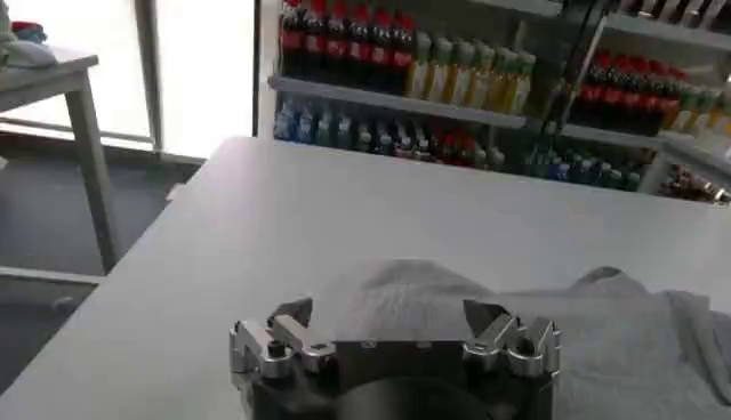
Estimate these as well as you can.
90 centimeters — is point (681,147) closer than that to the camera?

No.

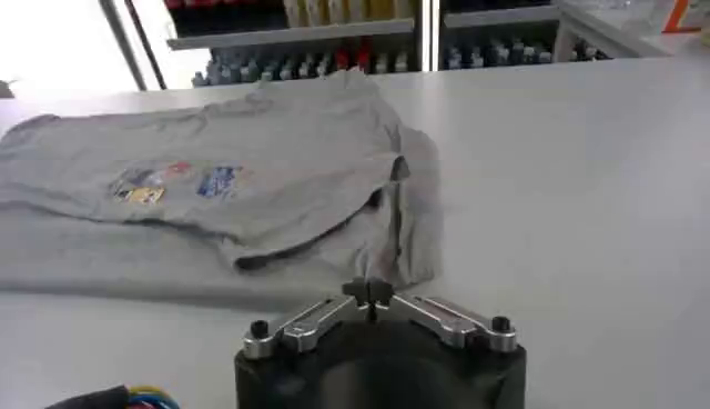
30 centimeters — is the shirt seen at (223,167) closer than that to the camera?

No.

